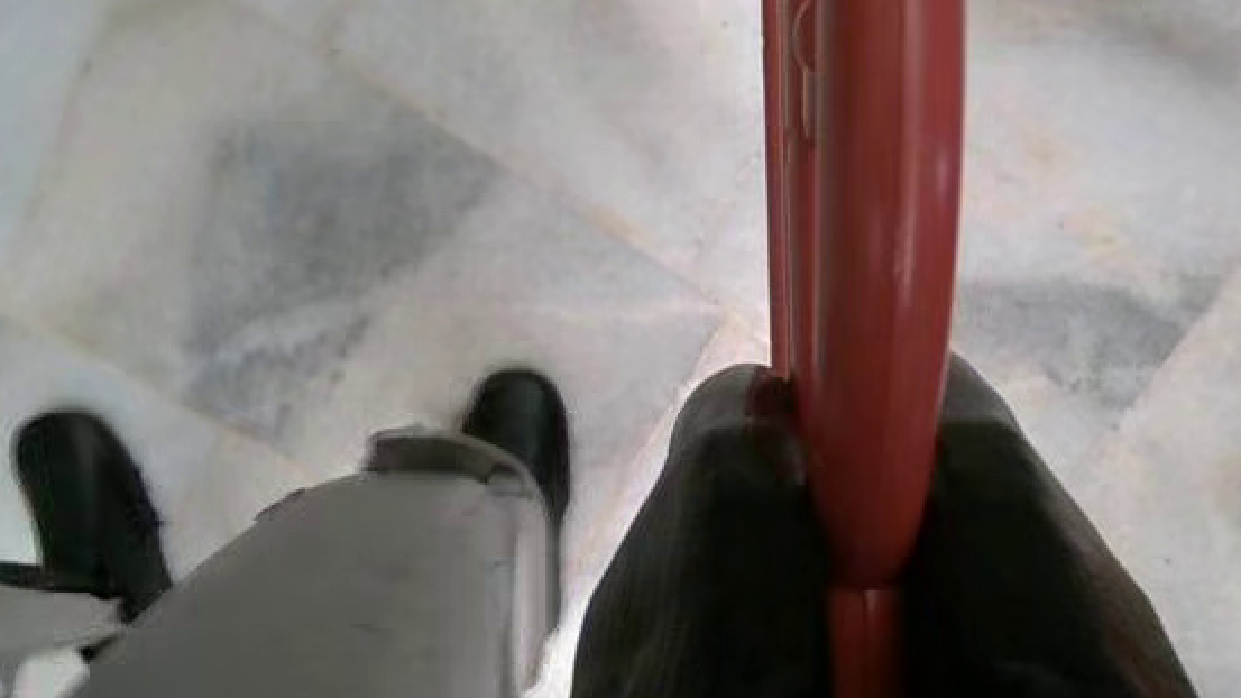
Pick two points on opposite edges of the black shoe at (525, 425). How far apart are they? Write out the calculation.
True size ≈ 8.4 cm
Edge pixels: (483, 382), (569, 471)
Size in pixels = √((569 − 483)² + (471 − 382)²) = 124 px
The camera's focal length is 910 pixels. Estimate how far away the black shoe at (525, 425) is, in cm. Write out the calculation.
Depth = focal length × true size ÷ size in pixels = 910 × 8.4 ÷ 124 = 61.6 cm
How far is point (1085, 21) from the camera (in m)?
0.631
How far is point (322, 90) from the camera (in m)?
0.586
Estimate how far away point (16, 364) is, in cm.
59.7
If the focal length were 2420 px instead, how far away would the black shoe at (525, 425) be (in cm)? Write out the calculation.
Depth = focal length × true size ÷ size in pixels = 2420 × 8.4 ÷ 124 = 163.9 cm
